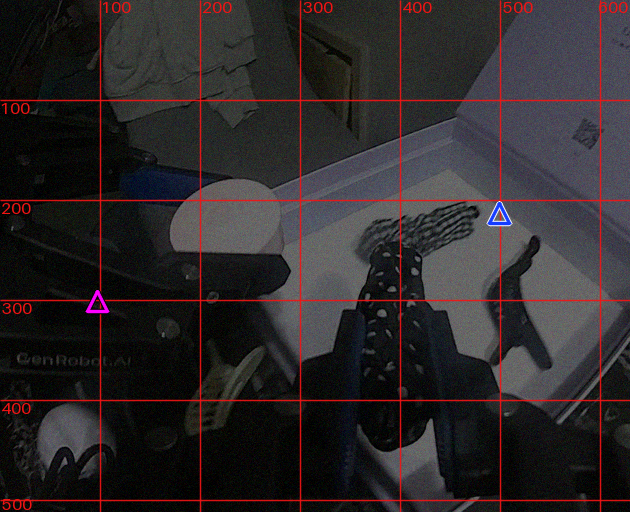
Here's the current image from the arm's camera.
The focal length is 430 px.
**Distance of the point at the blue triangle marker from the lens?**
33.2 cm.

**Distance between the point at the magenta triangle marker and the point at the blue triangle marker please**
31.5 cm.

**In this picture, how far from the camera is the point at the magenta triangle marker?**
10.8 cm.

